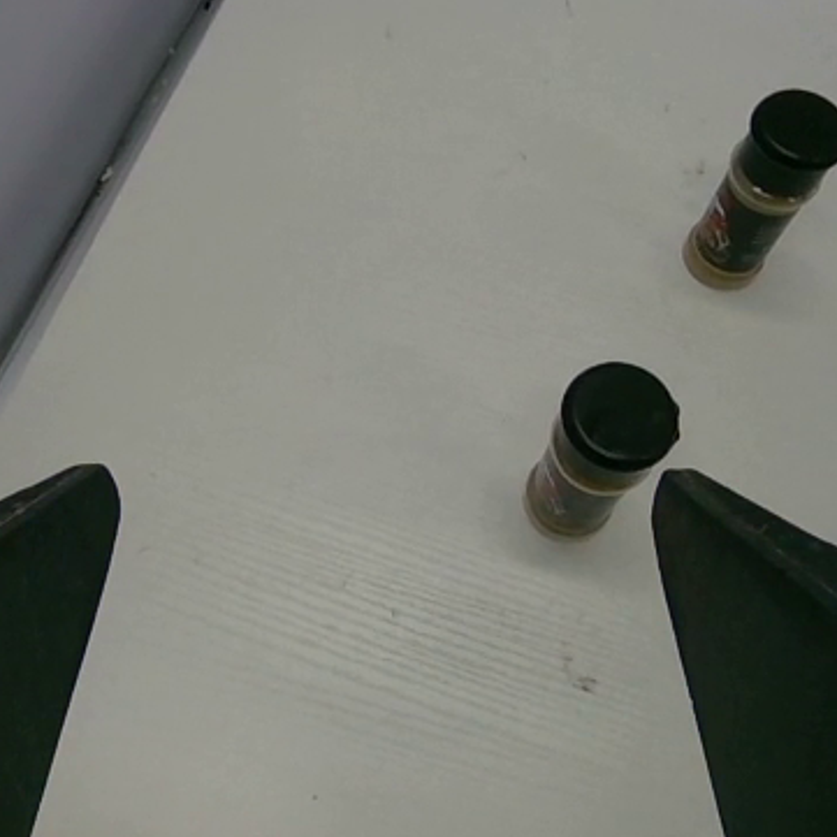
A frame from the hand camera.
Could you tell me the width of the jar at pixel (796, 140)? Answer: About 1.4 inches
What's the depth of the jar at pixel (796, 140) in this frame? Answer: About 14.4 inches
